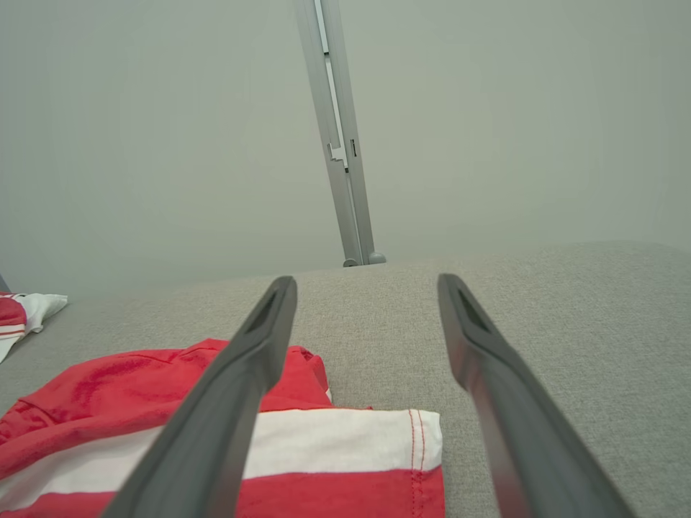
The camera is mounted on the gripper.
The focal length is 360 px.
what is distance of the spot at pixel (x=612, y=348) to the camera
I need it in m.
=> Around 0.28 meters.
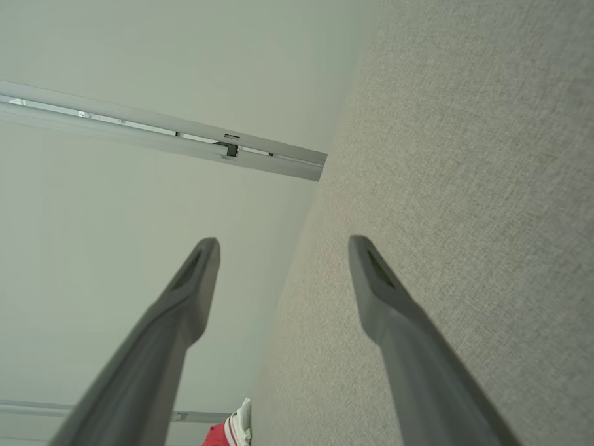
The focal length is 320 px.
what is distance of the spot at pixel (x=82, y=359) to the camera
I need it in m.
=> Around 0.92 meters.
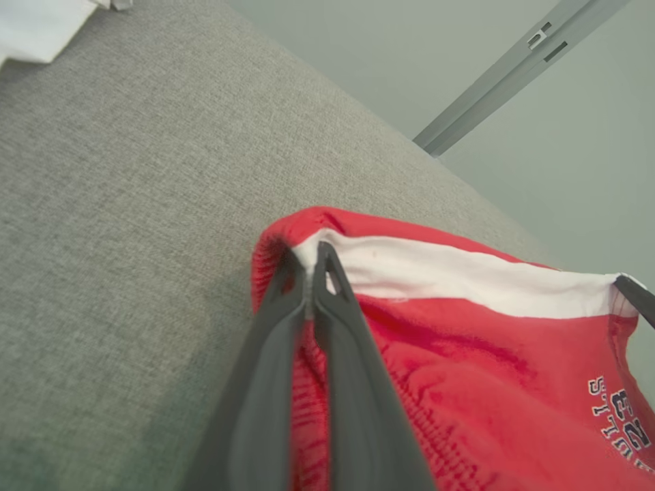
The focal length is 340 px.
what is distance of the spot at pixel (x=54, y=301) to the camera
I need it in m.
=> Around 0.08 meters.
